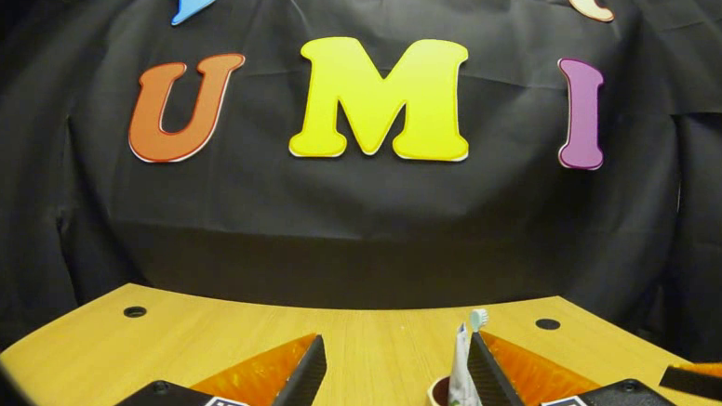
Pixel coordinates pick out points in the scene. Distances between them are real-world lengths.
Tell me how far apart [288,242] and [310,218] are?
67mm

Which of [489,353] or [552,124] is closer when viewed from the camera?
[489,353]

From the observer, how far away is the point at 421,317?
1.756 feet

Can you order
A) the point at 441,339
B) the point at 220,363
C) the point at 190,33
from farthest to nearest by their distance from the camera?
1. the point at 190,33
2. the point at 441,339
3. the point at 220,363

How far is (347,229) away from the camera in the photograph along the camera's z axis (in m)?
0.557

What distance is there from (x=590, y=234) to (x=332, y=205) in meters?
0.591

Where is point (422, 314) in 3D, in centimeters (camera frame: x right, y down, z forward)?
(12.0, 25.5, 54.9)

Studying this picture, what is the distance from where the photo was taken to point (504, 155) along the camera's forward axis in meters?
0.556

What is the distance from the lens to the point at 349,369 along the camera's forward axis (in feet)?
1.167

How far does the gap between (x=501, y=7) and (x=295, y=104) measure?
59.3cm

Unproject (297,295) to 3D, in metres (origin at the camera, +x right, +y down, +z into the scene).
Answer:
(-0.132, 0.208, 0.559)

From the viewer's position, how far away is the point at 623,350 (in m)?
0.303

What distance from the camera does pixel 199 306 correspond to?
50.5 cm

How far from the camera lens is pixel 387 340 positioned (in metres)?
0.444

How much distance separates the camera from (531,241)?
0.561m

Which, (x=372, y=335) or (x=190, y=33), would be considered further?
(x=190, y=33)

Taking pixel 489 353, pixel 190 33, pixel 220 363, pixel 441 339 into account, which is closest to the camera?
pixel 489 353

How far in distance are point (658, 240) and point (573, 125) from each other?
1.510 ft

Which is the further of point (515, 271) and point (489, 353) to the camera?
point (515, 271)

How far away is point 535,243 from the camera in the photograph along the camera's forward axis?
22.10 inches

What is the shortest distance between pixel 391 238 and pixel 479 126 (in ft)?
1.031

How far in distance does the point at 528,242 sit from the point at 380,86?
48.6 cm

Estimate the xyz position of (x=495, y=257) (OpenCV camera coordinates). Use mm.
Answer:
(281, 130, 568)
